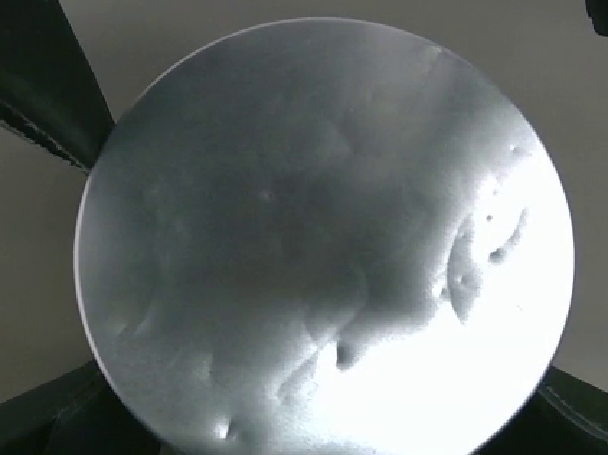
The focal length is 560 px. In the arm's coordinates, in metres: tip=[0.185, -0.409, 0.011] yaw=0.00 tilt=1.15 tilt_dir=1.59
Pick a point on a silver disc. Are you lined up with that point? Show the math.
Silver disc: pixel (322, 236)
Spot straight below the gripper: (317, 338)
Offset right in the picture ≈ 0.004 m
Offset up in the picture ≈ 0.007 m
Picture right, in the arm's axes = (cos(yaw), sin(yaw)) = (cos(0.00), sin(0.00)) = (1.000, 0.000)
Picture up, in the arm's axes = (-sin(yaw), cos(yaw)) = (0.000, 1.000)
Move = offset right · picture right + offset up · picture up = 0.004 · (1.000, 0.000) + 0.007 · (0.000, 1.000) = (0.004, 0.007) m
Target = tip + move = (0.185, -0.409) + (0.004, 0.007) = (0.189, -0.402) m
Length of the move = √(0.004² + 0.007²) = 0.008 m
Lined up (within 0.02 m)? 0.008 < 0.02, so yes
